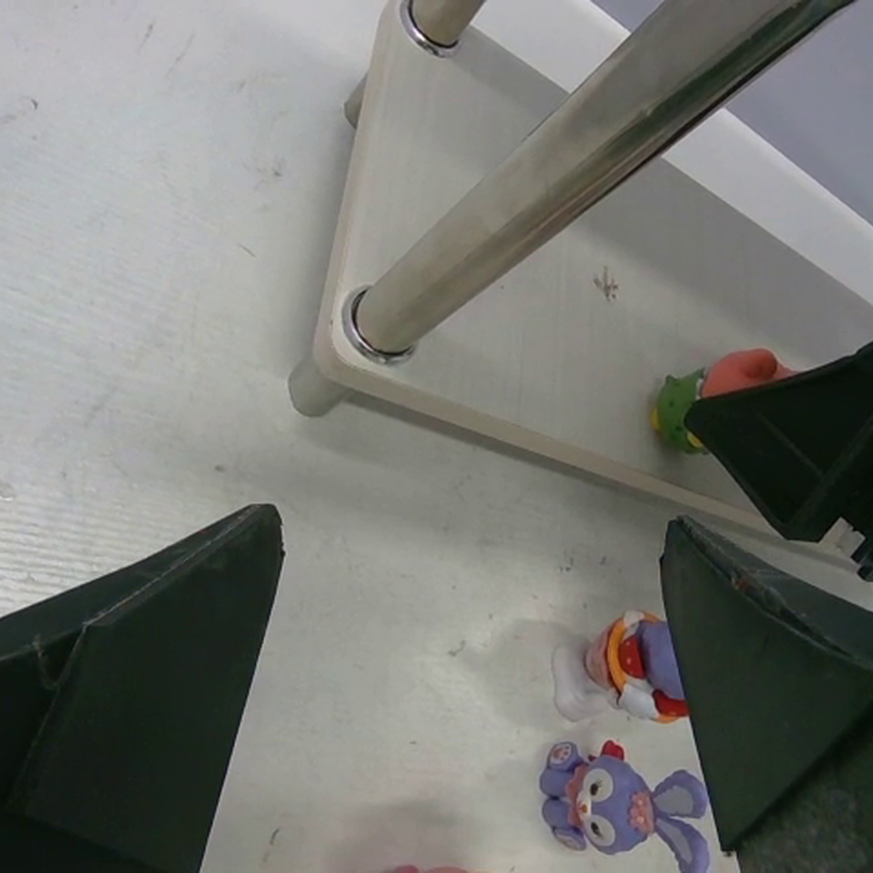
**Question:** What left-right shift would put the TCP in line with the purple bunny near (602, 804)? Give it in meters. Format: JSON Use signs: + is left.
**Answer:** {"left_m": -0.049}

